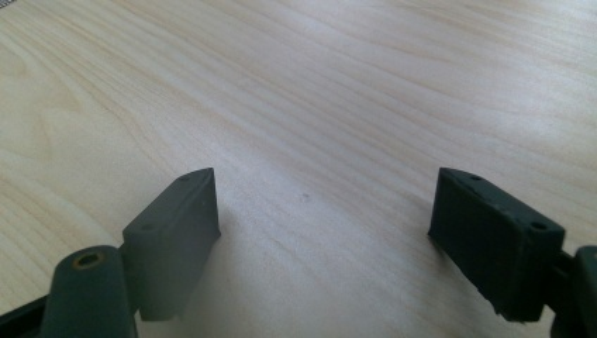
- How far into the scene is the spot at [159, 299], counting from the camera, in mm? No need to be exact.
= 61
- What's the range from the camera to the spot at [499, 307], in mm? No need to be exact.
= 70
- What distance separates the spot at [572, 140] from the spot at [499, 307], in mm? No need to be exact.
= 92
